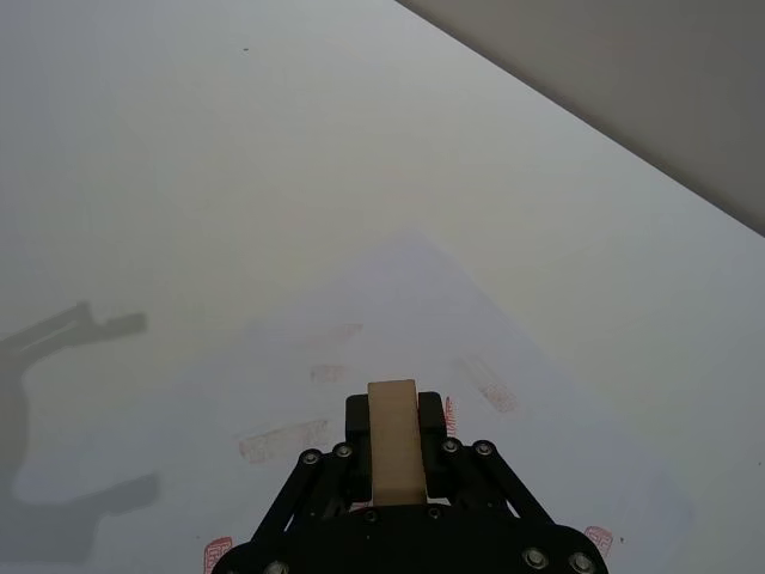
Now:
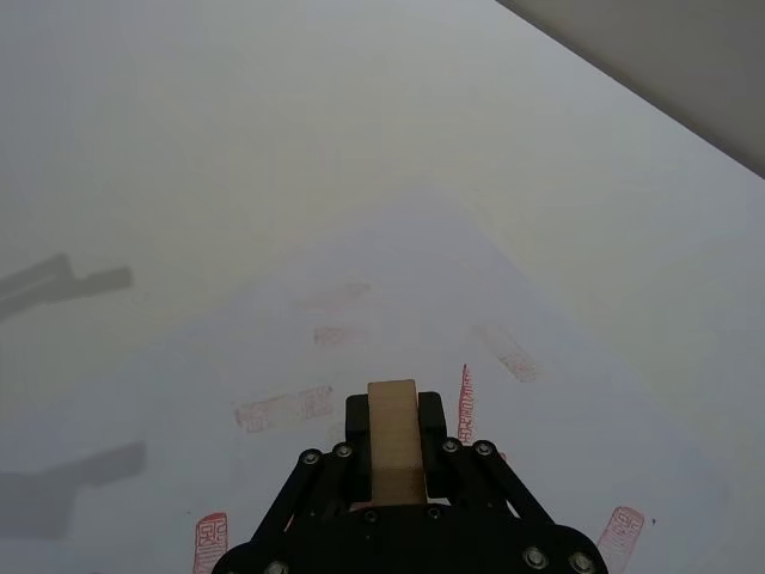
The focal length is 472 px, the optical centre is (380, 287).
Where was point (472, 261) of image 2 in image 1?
[454, 300]
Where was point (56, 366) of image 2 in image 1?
[78, 405]
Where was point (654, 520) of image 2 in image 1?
[622, 539]
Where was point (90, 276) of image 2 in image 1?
[108, 322]
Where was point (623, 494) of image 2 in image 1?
[594, 515]
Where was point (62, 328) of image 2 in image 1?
[83, 370]
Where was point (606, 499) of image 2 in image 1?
[578, 519]
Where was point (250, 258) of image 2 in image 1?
[252, 302]
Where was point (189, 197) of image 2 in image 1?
[196, 247]
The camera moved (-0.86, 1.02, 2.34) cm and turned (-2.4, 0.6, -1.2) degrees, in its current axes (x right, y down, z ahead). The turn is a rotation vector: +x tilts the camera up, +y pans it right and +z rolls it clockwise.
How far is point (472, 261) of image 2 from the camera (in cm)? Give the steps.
Same point in image 1: (454, 300)
Lens distortion: small
With the camera's turn undone = (454, 300) rotated by (2.4, -0.6, 1.2) degrees = (449, 282)
Parallax in x = 449 - 472 = -23 px
Pixels from centre = 449 - 380 = 69 px
Depth = (focal length * move right - pixels from centre * move ahead) / parallax = (472 * (-0.86) - 69 * 2.34) / (-23) = (-405.92 - 161.46) / (-23) = -567.38 / (-23) = 24.7 cm
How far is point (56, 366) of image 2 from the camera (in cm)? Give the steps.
Same point in image 1: (78, 405)
Lens distortion: small
With the camera's turn undone = (78, 405) rotated by (2.4, -0.6, 1.2) degrees = (72, 379)
Parallax in x = 72 - 56 = 16 px
Pixels from centre = 72 - 380 = -308 px
Depth = (focal length * move right - pixels from centre * move ahead) / parallax = (472 * (-0.86) - (-308) * 2.34) / 16 = (-405.92 - (-720.72)) / 16 = 314.8 / 16 = 19.7 cm
